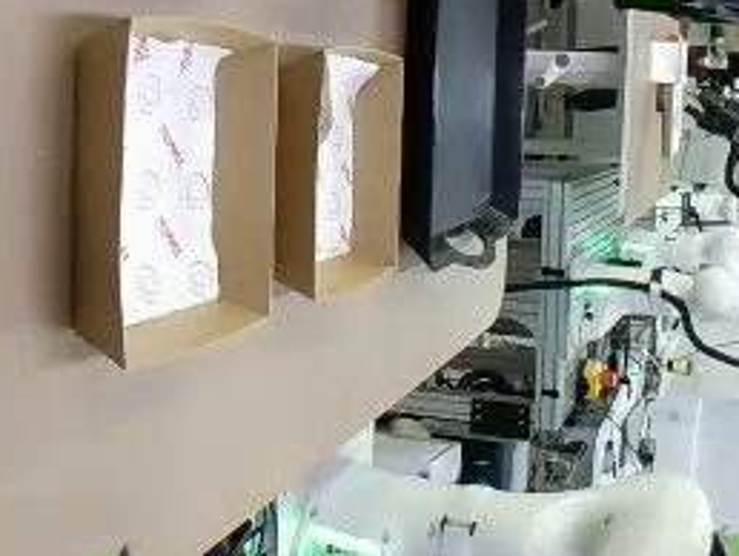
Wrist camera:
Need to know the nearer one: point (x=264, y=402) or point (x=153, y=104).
I'd say point (x=153, y=104).
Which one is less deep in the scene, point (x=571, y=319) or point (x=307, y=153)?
Point (x=307, y=153) is closer.
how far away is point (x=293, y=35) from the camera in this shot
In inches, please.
Its depth is about 23.3 inches.
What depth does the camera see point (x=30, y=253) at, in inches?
Maybe 15.6 inches.
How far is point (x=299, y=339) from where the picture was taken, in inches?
It's about 25.1 inches away.
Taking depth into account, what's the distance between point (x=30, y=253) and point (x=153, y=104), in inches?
Approximately 4.1 inches.
